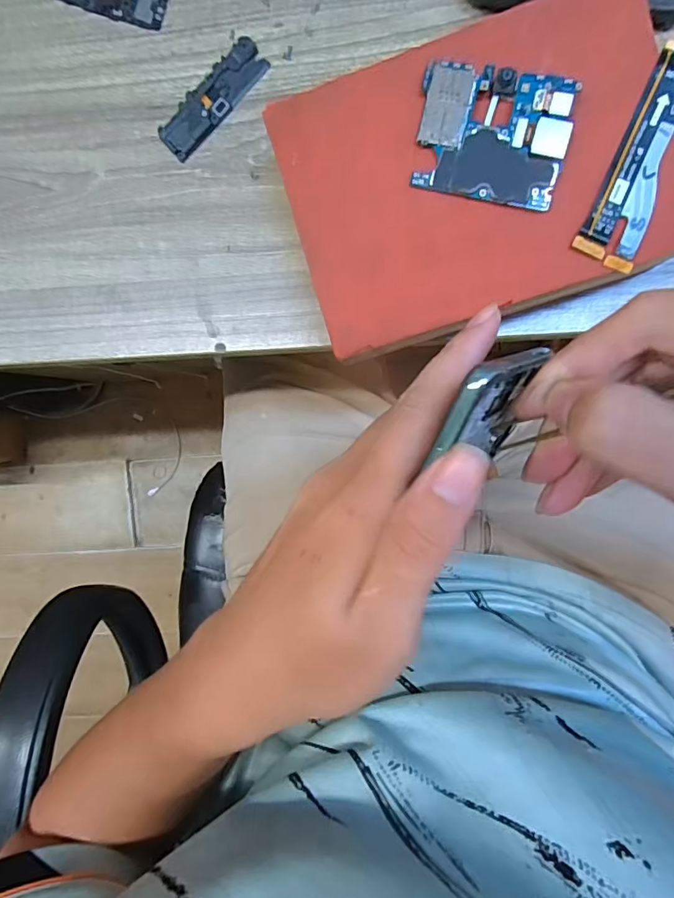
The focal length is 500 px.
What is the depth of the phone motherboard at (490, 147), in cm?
20.4
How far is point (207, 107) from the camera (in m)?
0.253
